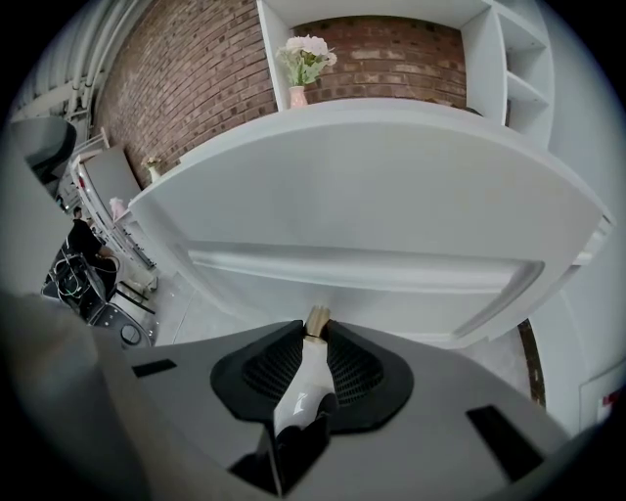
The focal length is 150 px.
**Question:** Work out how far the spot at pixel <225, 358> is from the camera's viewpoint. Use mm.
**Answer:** Approx. 49 mm.

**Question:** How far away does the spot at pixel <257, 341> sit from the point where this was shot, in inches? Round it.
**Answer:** Approx. 3 in.

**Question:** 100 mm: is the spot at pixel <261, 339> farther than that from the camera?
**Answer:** No.

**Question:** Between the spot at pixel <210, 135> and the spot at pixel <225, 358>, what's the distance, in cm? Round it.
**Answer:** Approx. 117 cm.

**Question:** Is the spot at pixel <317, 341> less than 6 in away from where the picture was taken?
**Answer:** Yes.

